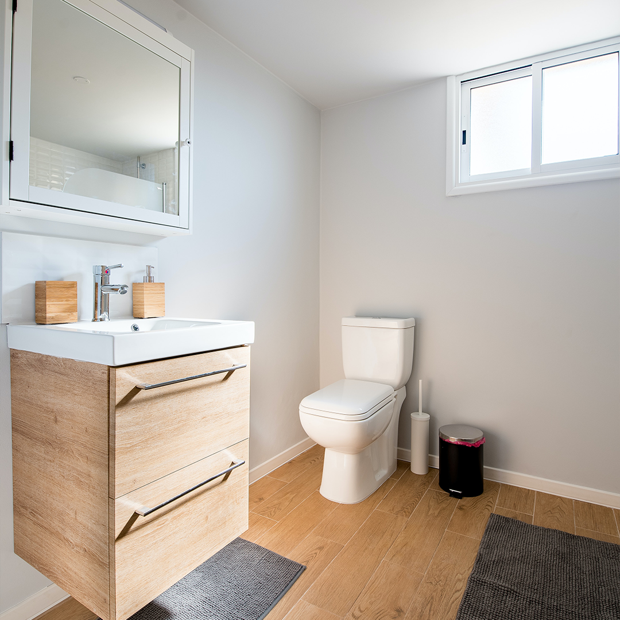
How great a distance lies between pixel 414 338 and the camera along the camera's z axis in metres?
2.45

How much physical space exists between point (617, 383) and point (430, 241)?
1.15m

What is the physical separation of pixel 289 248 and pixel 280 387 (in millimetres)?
838

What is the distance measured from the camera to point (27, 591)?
132 cm

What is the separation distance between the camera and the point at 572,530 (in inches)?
70.2

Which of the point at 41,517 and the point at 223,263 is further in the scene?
the point at 223,263

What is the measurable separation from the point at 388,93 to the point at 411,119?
0.78 feet

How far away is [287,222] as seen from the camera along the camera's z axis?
2.49 meters

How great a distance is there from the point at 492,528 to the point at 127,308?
70.0 inches

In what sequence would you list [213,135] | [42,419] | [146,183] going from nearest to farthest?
[42,419], [146,183], [213,135]

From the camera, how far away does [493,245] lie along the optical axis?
2238 millimetres

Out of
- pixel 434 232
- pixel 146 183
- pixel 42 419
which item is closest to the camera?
pixel 42 419

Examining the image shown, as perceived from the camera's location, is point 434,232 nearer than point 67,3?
No

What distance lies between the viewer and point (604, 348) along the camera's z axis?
1988 millimetres

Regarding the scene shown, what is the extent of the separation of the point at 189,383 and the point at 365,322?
4.58 ft

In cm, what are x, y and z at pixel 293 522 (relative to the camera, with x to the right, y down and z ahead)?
(-7, 94, 184)

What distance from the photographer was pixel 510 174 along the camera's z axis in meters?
2.22

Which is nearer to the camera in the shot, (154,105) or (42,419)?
(42,419)

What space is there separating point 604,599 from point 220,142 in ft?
7.68

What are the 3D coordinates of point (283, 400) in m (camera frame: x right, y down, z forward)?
(-0.16, 0.54, 2.46)

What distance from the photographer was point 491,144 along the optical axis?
231 centimetres

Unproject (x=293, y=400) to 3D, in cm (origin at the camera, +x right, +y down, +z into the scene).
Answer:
(-10, 56, 255)

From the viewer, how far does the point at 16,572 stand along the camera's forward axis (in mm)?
1296
